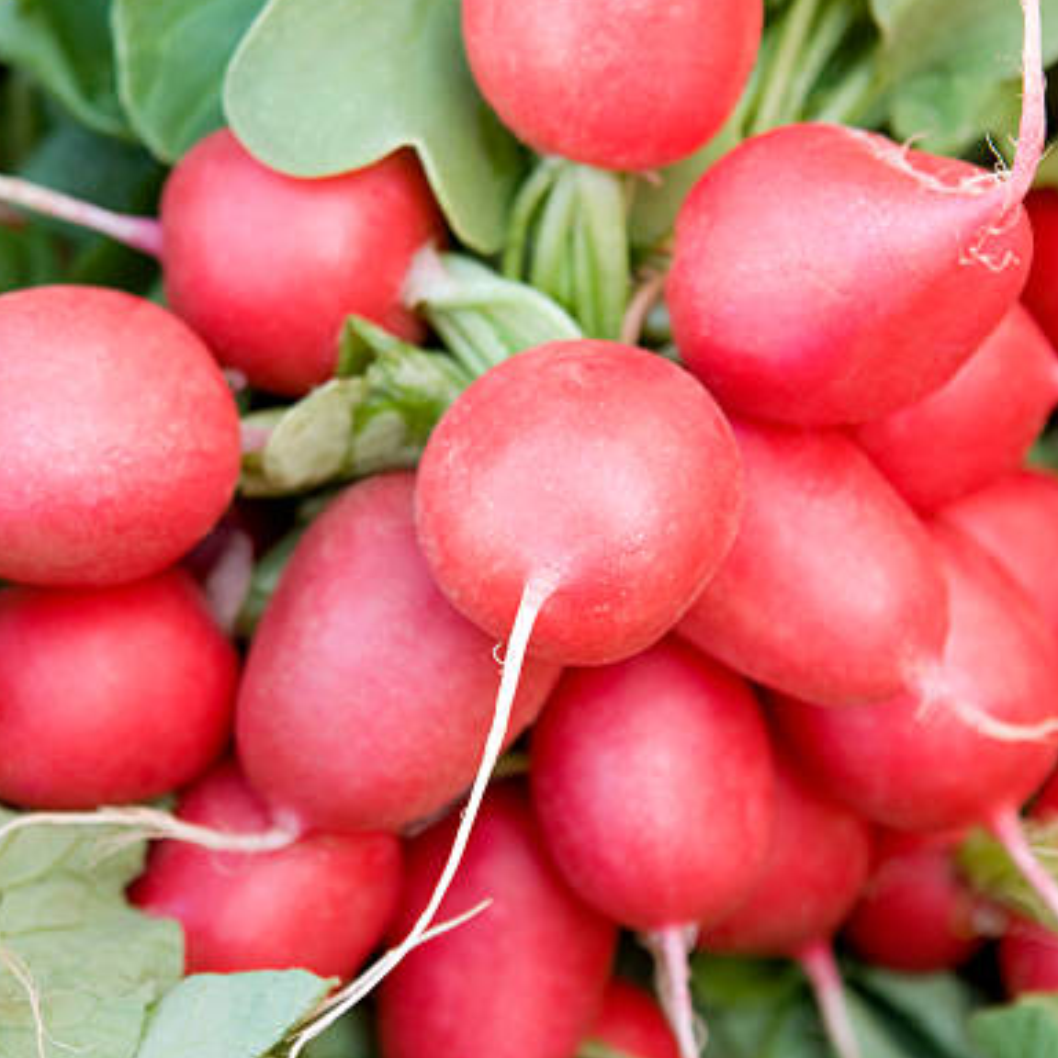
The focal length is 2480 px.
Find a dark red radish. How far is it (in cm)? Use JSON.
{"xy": [367, 676], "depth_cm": 24.0}
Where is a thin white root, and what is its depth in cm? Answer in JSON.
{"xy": [125, 819], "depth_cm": 24.2}
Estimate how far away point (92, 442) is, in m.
0.23
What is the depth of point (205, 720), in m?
0.26
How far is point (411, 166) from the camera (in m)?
0.26
